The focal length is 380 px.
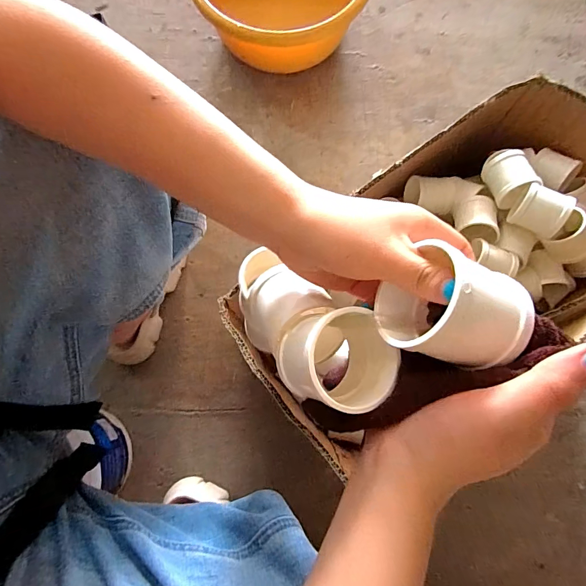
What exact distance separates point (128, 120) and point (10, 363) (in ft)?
0.702

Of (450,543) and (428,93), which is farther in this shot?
(428,93)

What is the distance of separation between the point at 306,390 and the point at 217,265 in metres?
0.547

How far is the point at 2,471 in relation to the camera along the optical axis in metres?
0.332

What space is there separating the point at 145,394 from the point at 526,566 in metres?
0.725

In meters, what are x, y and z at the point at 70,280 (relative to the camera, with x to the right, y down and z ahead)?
(-0.166, -0.010, 0.281)

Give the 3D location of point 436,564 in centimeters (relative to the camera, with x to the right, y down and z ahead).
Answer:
(24.6, 46.8, 64.4)

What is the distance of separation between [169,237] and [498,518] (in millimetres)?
733

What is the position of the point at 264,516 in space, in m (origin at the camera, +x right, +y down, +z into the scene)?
(-0.025, 0.191, 0.320)

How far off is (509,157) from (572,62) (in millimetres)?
618

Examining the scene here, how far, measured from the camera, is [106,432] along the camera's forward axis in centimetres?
59.8

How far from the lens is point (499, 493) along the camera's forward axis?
675mm

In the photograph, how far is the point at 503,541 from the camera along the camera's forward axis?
0.652 meters

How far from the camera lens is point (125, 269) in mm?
300

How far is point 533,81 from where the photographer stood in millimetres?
520

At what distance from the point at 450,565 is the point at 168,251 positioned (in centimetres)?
70.4

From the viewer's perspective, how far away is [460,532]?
66.1 cm

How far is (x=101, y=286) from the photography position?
0.290 m

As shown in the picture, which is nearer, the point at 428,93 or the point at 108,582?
the point at 108,582

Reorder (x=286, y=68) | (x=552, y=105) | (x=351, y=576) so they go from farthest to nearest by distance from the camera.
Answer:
(x=286, y=68) → (x=552, y=105) → (x=351, y=576)

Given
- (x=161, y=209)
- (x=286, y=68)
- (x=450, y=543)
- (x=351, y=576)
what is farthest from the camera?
(x=286, y=68)

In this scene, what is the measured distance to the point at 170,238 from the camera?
1.090ft

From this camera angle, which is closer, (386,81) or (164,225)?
(164,225)
